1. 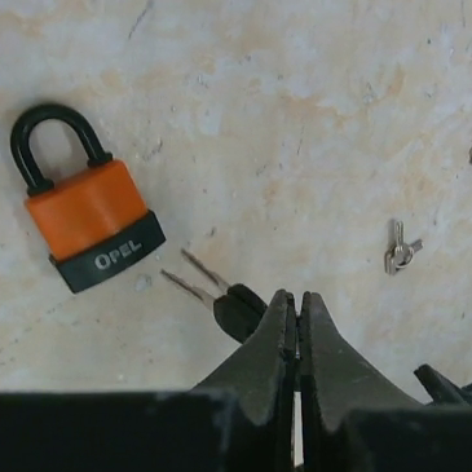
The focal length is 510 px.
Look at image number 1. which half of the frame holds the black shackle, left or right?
left
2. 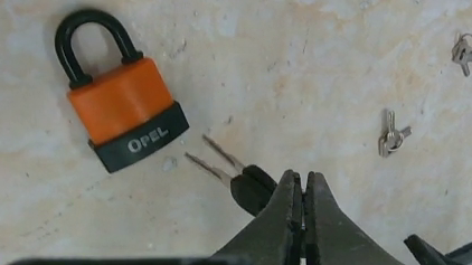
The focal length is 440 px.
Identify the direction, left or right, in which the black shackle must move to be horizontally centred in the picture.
right
